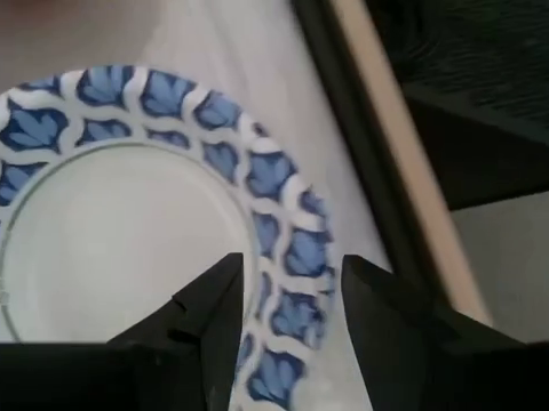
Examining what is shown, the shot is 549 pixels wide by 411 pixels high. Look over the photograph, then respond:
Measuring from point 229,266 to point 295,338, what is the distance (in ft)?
0.28

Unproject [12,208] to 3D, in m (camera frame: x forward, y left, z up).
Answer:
(0.173, 0.128, -0.001)

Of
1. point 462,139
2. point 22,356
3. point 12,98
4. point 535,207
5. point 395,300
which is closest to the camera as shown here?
point 22,356

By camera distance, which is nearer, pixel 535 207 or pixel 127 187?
pixel 127 187

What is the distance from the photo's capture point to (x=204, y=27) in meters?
0.24

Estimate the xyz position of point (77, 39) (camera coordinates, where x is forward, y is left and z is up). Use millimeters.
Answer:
(235, 129, 109)

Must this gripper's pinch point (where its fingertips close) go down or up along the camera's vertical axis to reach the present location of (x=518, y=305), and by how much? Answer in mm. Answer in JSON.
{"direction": "down", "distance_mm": 267}

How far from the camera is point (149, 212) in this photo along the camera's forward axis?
19.9 cm

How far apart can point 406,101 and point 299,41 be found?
0.32m

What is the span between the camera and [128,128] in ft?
0.59

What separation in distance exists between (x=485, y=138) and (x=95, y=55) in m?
0.54

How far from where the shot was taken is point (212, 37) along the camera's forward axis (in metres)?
0.24

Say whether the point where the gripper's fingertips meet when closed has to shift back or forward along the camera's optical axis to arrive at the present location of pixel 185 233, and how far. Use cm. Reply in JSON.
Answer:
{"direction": "forward", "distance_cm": 9.2}

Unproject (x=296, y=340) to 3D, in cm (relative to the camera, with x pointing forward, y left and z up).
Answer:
(16.3, -1.0, -5.9)

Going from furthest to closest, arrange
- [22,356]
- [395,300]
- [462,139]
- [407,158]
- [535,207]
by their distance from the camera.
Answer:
1. [535,207]
2. [462,139]
3. [407,158]
4. [395,300]
5. [22,356]

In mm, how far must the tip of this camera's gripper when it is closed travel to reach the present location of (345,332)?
125

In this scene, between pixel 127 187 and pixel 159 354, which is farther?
pixel 127 187

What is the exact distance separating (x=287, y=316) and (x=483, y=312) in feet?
0.41

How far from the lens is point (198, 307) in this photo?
0.229ft

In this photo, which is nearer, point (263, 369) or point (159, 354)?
point (159, 354)

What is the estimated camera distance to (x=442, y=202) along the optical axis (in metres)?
0.23

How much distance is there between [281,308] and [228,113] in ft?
0.30

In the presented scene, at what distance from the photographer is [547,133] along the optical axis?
505 mm

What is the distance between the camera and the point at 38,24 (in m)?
0.24

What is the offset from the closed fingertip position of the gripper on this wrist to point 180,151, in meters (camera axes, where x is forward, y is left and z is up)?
(0.083, 0.054, 0.048)

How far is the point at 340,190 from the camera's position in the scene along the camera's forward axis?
0.23m

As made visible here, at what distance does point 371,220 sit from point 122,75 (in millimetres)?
159
